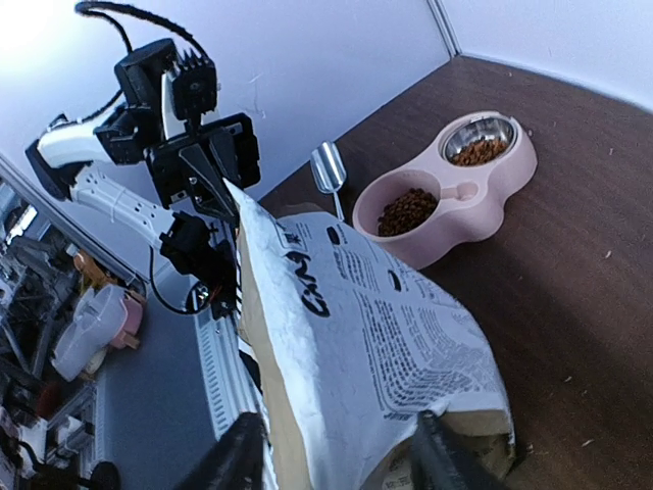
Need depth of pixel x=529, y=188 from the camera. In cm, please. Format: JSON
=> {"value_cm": 41.7}
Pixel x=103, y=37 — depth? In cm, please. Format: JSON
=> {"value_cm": 49.7}
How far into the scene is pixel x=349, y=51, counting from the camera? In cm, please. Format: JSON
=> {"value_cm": 71.2}
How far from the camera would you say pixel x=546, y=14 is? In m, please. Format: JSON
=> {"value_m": 0.456}
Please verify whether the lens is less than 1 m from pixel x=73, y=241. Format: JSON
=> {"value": true}
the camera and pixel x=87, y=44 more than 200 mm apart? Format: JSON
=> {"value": true}
